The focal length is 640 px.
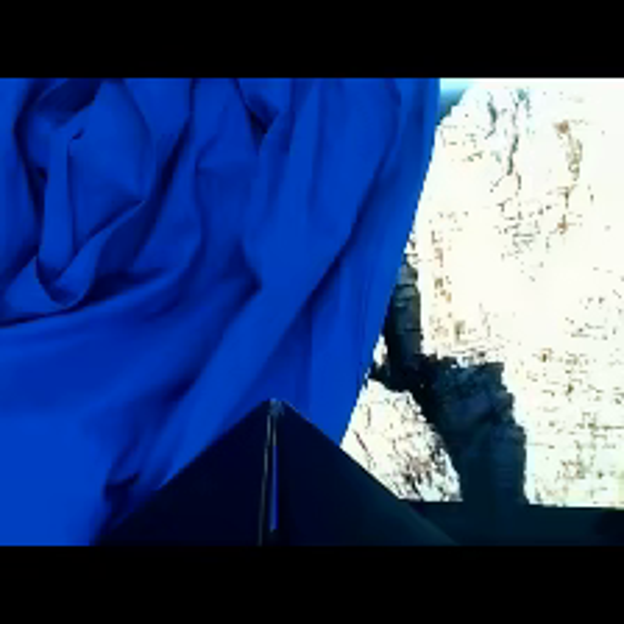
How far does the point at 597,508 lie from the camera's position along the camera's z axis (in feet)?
1.225

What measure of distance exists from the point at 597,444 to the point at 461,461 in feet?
0.253

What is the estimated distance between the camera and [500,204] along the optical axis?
1.229ft

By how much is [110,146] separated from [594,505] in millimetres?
347

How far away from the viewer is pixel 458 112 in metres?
0.377

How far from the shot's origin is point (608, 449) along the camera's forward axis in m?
0.371

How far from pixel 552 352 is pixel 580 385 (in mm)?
25

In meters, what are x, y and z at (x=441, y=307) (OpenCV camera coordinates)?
(0.102, -0.023, 0.384)

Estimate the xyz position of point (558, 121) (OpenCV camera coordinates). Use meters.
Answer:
(0.164, -0.128, 0.366)

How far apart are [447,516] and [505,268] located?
6.00 inches

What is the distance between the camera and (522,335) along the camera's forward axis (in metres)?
0.376

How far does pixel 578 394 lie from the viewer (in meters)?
0.372

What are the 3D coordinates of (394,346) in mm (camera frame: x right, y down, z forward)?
(75, 1, 389)

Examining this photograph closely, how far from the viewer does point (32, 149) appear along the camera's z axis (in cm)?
38.5

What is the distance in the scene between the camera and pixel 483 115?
37.4cm

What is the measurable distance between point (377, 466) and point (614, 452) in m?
0.135

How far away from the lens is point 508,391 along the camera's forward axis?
37.9 centimetres

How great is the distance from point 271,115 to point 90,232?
126 millimetres
